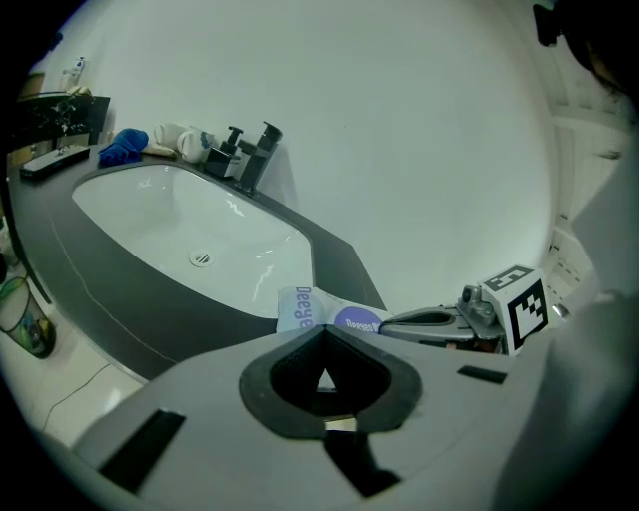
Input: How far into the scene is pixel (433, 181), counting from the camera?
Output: I'd say 44.3 centimetres.
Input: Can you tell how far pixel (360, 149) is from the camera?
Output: That's 38.8 centimetres.
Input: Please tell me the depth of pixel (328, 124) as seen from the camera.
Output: 34.6 centimetres.
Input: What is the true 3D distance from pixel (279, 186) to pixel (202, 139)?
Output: Just about 25.7 centimetres.
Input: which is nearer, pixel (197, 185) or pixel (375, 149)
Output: I'd say pixel (197, 185).
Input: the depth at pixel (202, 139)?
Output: Looks like 27.5 centimetres.
